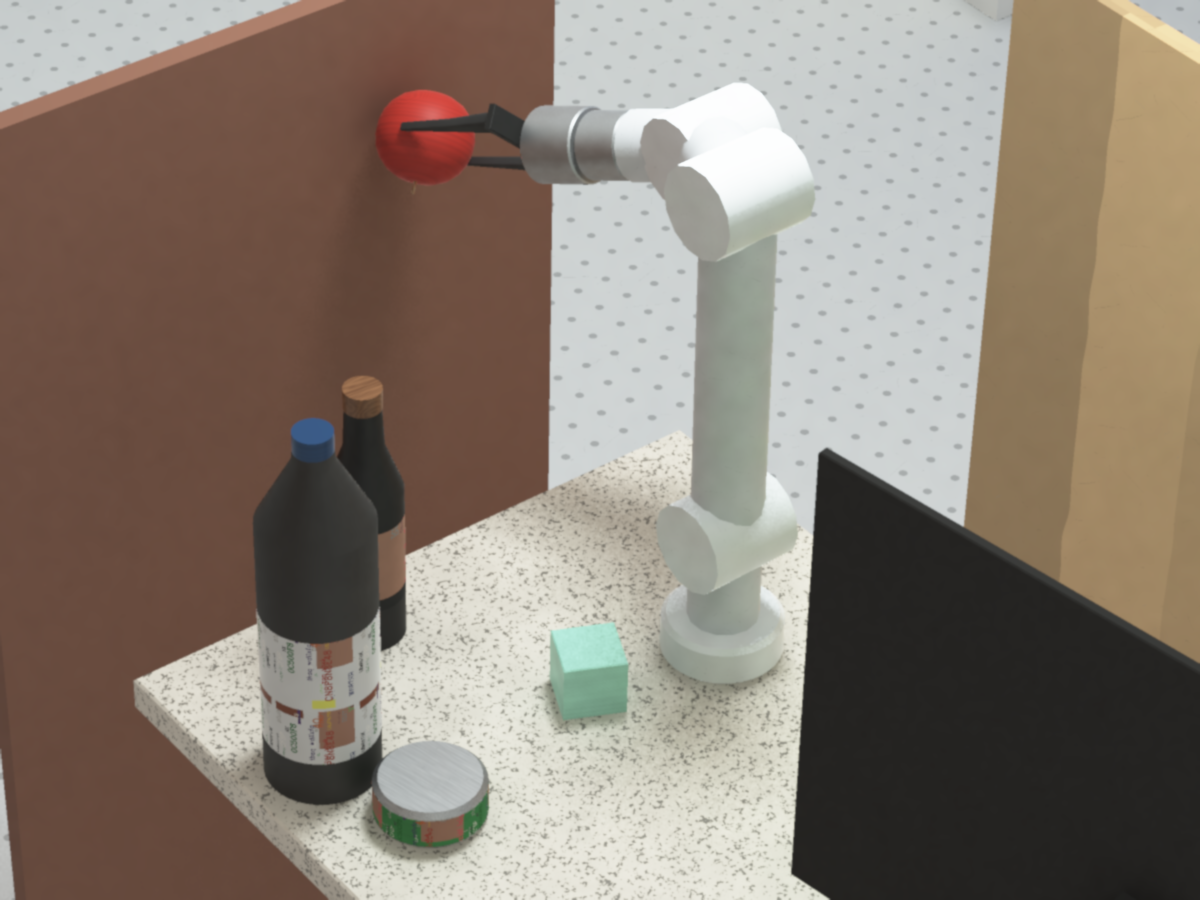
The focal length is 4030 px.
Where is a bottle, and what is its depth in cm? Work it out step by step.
Location: (318, 625)
Endpoints: (257, 613), (379, 610)
Span in the image = sqrt((379 - 257)**2 + (613 - 610)**2) = 122 px
Physical span ~ 8.6 cm
Depth = focal length * physical span / span in the image = 4030 * 8.6 / 122 = 284.1 cm
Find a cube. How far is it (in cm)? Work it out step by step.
Location: (588, 671)
Endpoints: (583, 626), (594, 715)
Span in the image = sqrt((594 - 583)**2 + (715 - 626)**2) = 90 px
Physical span ~ 6.7 cm
Depth = focal length * physical span / span in the image = 4030 * 6.7 / 90 = 300.0 cm
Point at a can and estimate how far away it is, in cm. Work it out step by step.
Location: (430, 794)
Endpoints: (372, 794), (488, 794)
Span in the image = 488 - 372 = 116 px
Physical span ~ 8.4 cm
Depth = focal length * physical span / span in the image = 4030 * 8.4 / 116 = 291.8 cm
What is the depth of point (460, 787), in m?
2.913
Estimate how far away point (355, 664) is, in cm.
287.6
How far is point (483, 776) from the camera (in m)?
2.922
